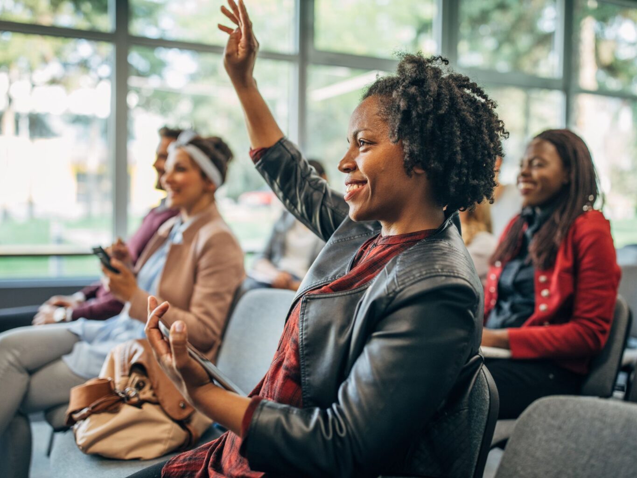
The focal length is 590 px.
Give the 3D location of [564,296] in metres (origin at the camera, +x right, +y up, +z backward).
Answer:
(0.83, -0.19, -1.99)

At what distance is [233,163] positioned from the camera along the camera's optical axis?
5292mm

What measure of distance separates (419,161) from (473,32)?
573 cm

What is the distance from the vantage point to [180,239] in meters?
2.23

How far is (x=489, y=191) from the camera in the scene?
1.13 m

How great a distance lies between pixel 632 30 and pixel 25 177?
6921 millimetres

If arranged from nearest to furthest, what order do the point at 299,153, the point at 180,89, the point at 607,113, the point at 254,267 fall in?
1. the point at 299,153
2. the point at 254,267
3. the point at 180,89
4. the point at 607,113

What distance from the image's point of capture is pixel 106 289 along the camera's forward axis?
2525mm

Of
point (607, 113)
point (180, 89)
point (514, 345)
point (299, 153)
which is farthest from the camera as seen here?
point (607, 113)

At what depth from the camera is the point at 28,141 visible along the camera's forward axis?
4717 millimetres

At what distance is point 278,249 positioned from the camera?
3.74 m

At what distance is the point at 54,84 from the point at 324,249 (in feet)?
13.7

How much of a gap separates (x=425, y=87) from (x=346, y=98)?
4729 millimetres

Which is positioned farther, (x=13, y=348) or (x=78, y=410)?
(x=13, y=348)

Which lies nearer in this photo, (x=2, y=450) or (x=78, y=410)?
(x=78, y=410)

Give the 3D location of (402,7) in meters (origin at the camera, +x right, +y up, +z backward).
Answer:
(0.84, 2.30, -5.88)

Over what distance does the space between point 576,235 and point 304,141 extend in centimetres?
372

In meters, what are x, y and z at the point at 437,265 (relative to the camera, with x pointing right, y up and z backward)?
(0.19, -0.04, -0.96)

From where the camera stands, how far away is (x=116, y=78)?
15.9 ft

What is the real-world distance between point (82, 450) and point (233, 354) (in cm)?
52

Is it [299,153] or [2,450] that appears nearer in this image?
[299,153]

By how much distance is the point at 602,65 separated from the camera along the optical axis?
22.9 ft

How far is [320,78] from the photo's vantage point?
561 centimetres
